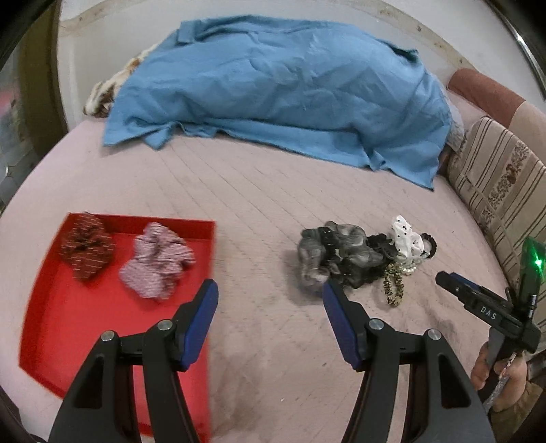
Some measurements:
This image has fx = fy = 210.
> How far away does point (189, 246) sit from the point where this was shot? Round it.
Around 24 cm.
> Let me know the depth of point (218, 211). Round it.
Around 29 cm.
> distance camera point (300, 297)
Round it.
Around 23 cm.
